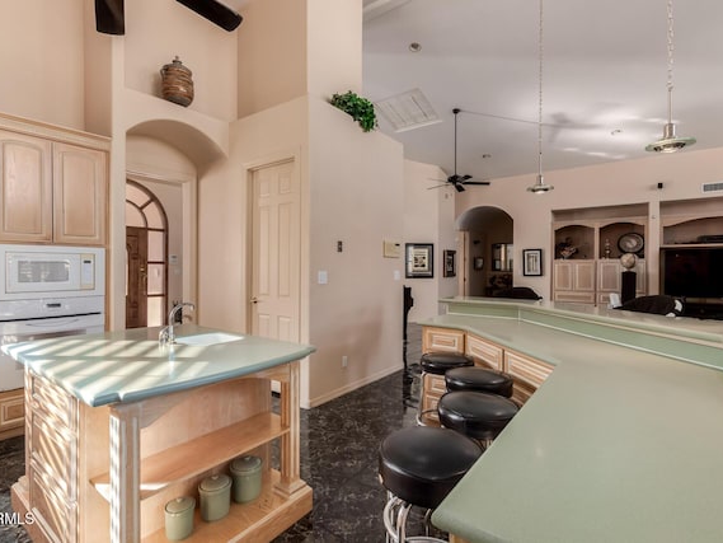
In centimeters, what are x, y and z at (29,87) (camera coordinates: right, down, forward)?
(-287, -159, 314)

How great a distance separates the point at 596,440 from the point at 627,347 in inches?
57.1

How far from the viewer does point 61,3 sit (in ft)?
10.8

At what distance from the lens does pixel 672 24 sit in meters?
3.70

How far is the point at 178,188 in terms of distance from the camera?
6907 mm

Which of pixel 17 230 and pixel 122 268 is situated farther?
pixel 122 268

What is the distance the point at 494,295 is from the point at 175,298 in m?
6.12

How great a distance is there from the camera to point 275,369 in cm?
177

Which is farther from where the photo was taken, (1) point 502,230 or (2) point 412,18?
(1) point 502,230

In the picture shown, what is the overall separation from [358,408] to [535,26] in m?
4.15

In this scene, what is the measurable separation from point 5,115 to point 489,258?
10.8 meters

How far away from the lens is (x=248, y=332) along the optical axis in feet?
12.6

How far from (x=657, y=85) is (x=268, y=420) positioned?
594 cm

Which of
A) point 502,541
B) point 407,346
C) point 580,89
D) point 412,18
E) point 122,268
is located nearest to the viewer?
point 502,541

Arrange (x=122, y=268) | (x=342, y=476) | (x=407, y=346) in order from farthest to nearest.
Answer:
(x=407, y=346) → (x=122, y=268) → (x=342, y=476)

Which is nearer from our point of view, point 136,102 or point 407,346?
point 136,102

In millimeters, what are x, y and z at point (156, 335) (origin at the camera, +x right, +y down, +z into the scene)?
(-1215, 377, 2175)

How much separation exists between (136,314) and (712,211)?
411 inches

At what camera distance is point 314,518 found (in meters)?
1.92

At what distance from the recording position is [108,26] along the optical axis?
308cm

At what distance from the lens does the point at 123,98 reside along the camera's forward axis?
322 cm

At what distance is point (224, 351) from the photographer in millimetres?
1798

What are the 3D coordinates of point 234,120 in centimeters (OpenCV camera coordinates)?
(-144, -170, 417)
